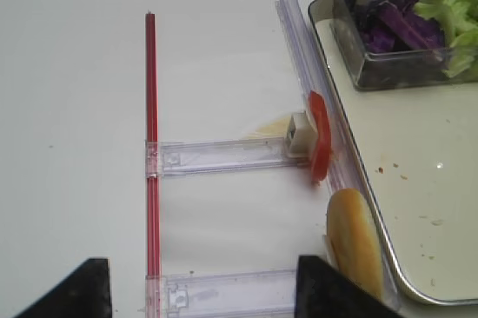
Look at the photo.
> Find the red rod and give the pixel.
[151, 173]
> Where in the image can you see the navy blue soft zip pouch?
I can't see the navy blue soft zip pouch here.
